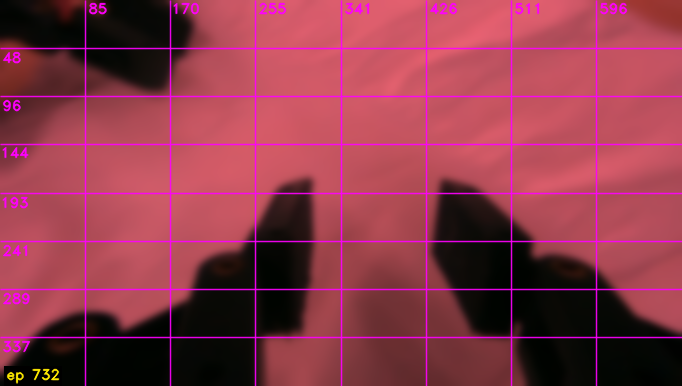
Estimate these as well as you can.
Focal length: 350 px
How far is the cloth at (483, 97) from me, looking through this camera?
About 22.3 cm.

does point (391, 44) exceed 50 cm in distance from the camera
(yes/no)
No.

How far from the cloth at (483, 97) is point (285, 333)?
About 20.1 cm.

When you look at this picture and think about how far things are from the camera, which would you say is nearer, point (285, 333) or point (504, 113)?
Point (285, 333).

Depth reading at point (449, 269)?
About 9.4 cm.

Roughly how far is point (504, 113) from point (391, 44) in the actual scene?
About 9.9 cm.

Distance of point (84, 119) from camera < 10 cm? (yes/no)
No.

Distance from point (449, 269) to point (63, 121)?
About 26.4 cm.

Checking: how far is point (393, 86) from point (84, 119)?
About 20.8 cm.

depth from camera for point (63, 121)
About 23.2 cm.

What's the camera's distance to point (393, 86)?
About 23.4 cm.

